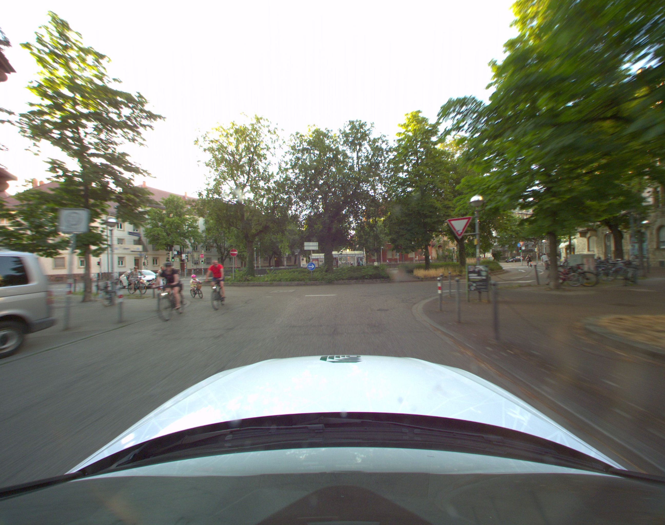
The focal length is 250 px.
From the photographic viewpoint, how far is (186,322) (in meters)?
6.87

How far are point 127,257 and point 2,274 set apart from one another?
47833mm

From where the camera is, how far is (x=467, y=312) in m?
6.73

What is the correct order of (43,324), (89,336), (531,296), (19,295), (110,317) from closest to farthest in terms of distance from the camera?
(19,295), (43,324), (89,336), (110,317), (531,296)

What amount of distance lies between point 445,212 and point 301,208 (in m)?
10.9

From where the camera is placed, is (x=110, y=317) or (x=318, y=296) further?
(x=318, y=296)

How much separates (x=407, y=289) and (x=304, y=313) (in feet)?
23.5

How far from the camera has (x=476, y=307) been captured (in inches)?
292

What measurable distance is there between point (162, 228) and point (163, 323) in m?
47.2

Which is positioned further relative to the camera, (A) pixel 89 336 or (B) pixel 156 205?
(B) pixel 156 205

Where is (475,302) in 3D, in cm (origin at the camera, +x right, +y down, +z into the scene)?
(464, 135, 833)

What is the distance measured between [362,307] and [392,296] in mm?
2660

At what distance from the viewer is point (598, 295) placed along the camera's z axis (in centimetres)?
865

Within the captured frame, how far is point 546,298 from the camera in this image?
28.0ft

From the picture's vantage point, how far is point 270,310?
26.8ft

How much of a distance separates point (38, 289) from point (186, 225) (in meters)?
49.6

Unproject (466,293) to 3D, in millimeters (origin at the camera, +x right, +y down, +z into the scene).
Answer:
(5369, 1340, 10369)

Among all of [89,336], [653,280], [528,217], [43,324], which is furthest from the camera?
[653,280]

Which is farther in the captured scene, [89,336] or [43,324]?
[89,336]

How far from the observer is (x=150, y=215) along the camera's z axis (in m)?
12.2

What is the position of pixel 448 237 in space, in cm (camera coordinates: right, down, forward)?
(1403, -291, 3133)

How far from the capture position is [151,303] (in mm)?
10465

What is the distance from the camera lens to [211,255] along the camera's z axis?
196ft
